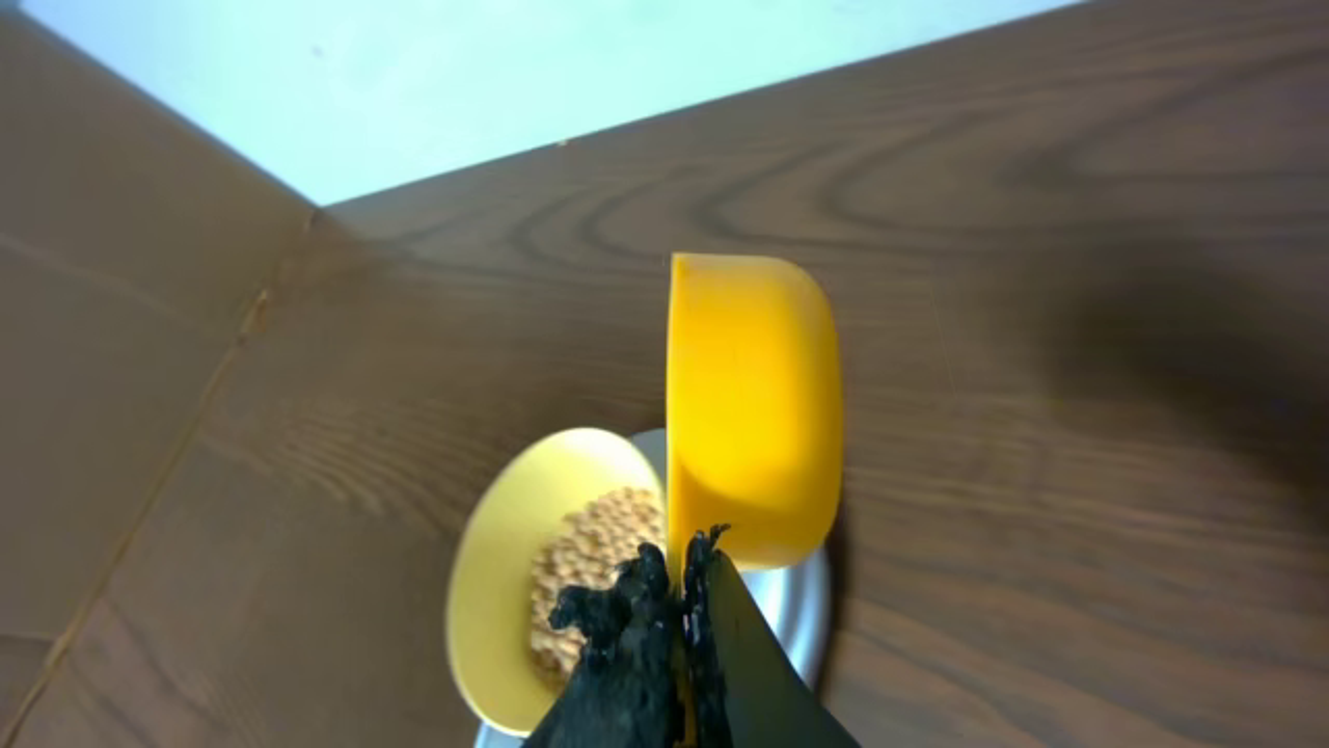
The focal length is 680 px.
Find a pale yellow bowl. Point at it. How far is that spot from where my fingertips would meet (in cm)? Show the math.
Where the fingertips would meet: at (656, 618), depth: about 9.5 cm
Pale yellow bowl: at (584, 460), depth: about 30.5 cm
Ahead = object depth - fingertip depth = 30.5 - 9.5 = 21.0 cm
Right of the fingertips: about -3.3 cm
Down from the fingertips: about 0.6 cm
Total distance = sqrt(ahead^2 + right^2 + down^2) = sqrt(21.0^2 + (-3.3)^2 + 0.6^2) = 21.3 cm
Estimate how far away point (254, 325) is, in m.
0.885
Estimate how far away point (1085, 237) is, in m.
0.288
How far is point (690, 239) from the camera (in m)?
0.440
